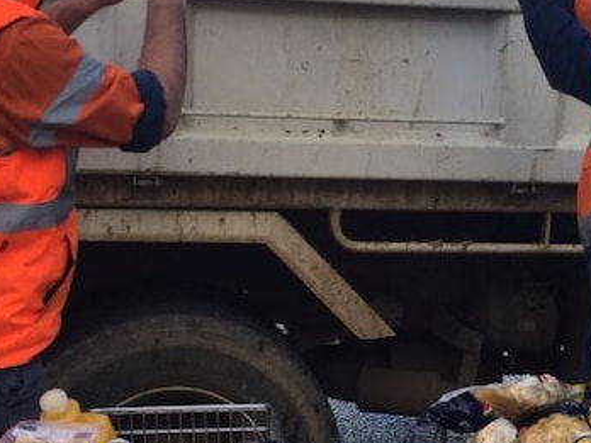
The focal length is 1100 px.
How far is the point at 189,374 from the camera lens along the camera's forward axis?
2.91m

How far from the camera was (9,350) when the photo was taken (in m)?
2.01

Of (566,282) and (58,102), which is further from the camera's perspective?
(566,282)

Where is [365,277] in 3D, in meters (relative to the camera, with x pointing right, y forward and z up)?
(0.20, 3.19, -0.16)

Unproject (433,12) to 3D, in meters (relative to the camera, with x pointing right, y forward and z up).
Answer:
(0.36, 2.81, 0.54)

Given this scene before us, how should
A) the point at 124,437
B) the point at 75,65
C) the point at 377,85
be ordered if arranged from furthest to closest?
the point at 377,85, the point at 124,437, the point at 75,65

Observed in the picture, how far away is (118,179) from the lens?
2775 millimetres

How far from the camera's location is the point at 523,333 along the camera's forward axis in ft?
10.6

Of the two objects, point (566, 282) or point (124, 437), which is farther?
point (566, 282)

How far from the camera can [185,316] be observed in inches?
114

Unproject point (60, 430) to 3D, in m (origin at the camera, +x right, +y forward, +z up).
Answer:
(-0.39, 1.90, -0.35)

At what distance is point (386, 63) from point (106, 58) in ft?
2.32

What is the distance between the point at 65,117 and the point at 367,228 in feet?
4.37

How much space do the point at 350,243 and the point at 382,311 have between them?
0.38 metres

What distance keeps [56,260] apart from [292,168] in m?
0.87

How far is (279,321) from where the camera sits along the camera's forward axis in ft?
10.6

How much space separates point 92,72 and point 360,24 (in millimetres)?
1047

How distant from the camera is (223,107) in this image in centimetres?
278

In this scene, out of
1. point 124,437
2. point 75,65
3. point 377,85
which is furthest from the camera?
point 377,85

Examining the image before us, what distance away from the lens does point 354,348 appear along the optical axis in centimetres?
337

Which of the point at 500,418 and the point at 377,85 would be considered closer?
the point at 500,418

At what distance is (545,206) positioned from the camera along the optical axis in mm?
2968

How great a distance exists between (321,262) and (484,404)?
95 cm
